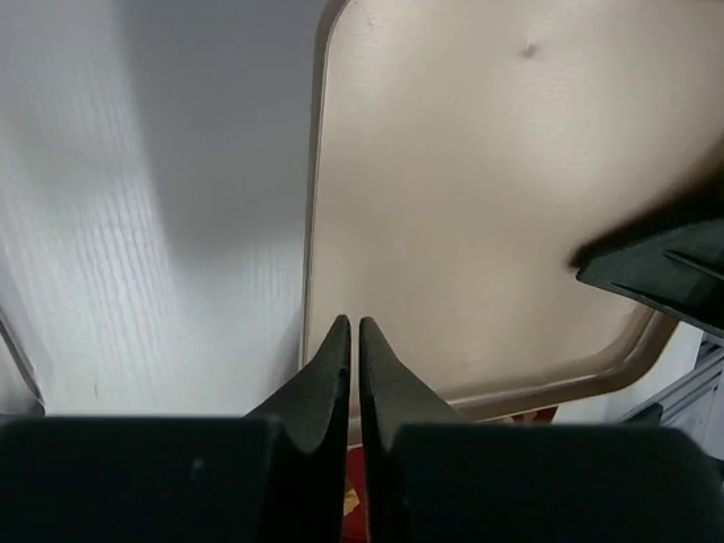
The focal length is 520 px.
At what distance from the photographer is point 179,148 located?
10.31 inches

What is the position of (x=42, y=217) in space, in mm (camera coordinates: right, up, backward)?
(-147, 25, -237)

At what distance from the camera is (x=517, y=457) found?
0.106 feet

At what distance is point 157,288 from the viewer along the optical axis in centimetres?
27.8

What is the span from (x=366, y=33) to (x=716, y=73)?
0.448 ft

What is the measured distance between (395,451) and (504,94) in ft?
0.483

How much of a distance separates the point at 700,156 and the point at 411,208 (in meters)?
0.128

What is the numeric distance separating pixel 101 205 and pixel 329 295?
13.9 centimetres

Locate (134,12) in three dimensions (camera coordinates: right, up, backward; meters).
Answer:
(-0.104, 0.118, -0.232)

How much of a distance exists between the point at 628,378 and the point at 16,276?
30.8 cm

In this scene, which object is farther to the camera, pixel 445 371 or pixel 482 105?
pixel 445 371

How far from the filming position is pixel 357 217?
0.168m

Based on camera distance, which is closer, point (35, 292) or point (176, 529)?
point (176, 529)

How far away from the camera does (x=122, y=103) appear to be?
241 millimetres

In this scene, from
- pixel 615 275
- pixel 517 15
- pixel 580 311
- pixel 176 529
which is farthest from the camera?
pixel 580 311

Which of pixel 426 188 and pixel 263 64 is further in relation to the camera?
pixel 263 64

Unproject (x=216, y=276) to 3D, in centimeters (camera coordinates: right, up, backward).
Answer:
(-8.3, -0.3, -29.5)

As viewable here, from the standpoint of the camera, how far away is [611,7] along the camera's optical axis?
0.511 ft

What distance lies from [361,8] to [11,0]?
0.166 m

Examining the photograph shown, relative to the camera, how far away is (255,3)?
261 millimetres

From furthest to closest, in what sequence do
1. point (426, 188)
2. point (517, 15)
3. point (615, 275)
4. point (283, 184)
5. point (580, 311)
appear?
point (283, 184), point (580, 311), point (615, 275), point (426, 188), point (517, 15)

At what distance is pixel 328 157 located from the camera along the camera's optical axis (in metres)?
0.152

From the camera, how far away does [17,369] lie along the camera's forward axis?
0.250 meters
